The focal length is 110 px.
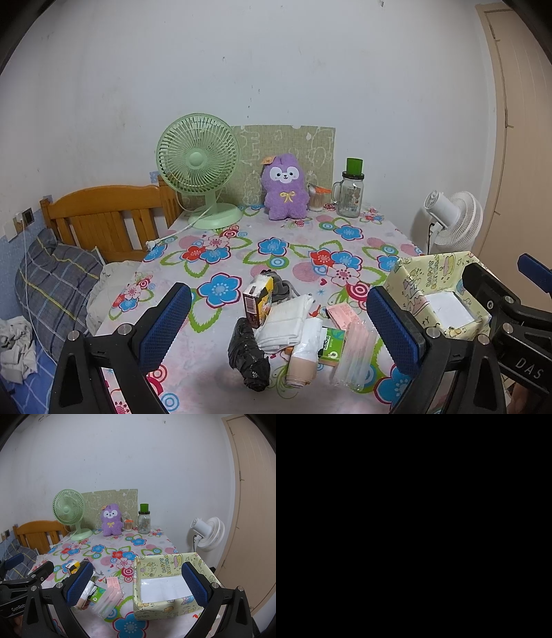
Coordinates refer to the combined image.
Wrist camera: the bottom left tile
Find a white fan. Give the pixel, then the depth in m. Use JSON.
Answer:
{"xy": [209, 533], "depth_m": 0.655}

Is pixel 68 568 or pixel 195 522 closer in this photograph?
pixel 68 568

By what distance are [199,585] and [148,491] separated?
73.7 centimetres

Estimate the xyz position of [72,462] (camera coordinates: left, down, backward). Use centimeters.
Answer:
(49.7, -52.8, -56.7)

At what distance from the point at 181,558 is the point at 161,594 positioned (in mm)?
122

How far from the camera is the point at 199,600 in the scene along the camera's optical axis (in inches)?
2.41

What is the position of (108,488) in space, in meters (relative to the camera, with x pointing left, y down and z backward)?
(0.201, -0.311, -0.688)

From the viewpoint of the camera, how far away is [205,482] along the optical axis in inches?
28.13

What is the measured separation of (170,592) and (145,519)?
462 mm

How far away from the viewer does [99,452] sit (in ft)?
1.88

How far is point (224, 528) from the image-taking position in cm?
57.5

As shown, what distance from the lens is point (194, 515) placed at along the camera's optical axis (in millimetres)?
820

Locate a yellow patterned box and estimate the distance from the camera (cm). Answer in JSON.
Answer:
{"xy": [166, 585], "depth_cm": 29.5}

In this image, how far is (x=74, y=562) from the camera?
0.966 ft

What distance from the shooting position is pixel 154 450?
60.7cm

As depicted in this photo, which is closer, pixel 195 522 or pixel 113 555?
pixel 113 555

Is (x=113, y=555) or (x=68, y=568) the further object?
(x=113, y=555)

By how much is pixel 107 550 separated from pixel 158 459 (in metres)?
0.70

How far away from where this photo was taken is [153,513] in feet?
2.58
